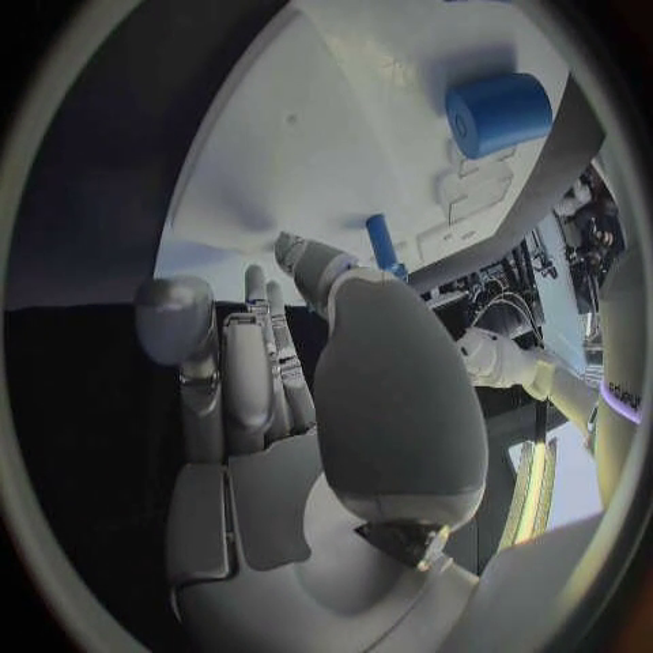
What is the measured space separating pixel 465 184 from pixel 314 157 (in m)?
0.120

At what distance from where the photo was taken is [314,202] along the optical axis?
11.1cm

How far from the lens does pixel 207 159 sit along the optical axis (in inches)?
2.46

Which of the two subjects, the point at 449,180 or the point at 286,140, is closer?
the point at 286,140

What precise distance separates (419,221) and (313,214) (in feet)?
0.403

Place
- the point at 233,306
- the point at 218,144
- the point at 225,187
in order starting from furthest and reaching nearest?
the point at 233,306 > the point at 225,187 > the point at 218,144

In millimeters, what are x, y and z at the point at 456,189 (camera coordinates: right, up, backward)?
(108, 87, -109)

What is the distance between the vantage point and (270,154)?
0.073 metres

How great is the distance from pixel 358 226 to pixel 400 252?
10.7 centimetres

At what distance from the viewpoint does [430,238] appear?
0.202 m

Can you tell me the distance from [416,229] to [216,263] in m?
0.209

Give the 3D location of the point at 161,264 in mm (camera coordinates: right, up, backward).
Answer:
(-134, 41, -115)

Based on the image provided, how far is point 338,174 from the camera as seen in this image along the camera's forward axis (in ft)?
0.316

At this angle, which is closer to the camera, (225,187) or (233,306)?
(225,187)

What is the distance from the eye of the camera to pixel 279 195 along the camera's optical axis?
98mm

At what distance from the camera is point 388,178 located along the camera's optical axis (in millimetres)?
109

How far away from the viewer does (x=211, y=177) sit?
71 millimetres

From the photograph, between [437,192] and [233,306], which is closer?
[437,192]

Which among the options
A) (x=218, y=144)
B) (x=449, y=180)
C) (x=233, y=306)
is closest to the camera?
(x=218, y=144)

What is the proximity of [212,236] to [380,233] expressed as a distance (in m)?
0.121

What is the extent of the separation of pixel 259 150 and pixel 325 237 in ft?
0.294

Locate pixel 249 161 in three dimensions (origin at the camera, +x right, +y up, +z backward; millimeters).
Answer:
(-36, 65, -73)

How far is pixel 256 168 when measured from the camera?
0.077 meters
